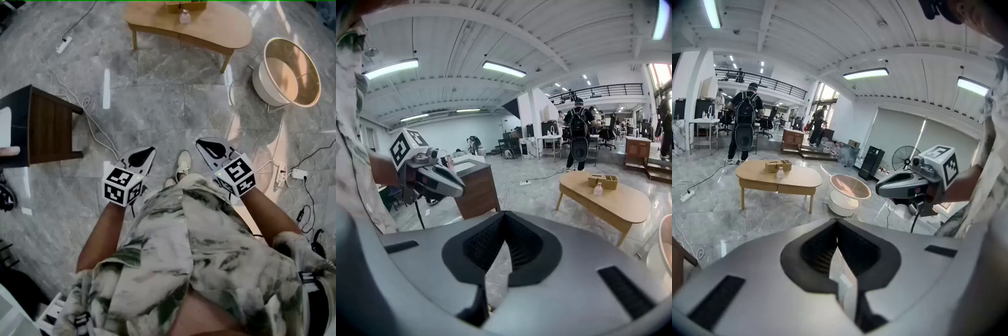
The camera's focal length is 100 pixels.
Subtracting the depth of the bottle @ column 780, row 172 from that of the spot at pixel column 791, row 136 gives 1.85 m.
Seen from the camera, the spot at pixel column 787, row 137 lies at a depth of 2.77 m.
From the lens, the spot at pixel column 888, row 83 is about 2.19 m away.
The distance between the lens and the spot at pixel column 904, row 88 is 2.14 m.
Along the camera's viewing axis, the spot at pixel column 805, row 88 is 7.61 m out.
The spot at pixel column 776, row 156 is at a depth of 2.60 m.
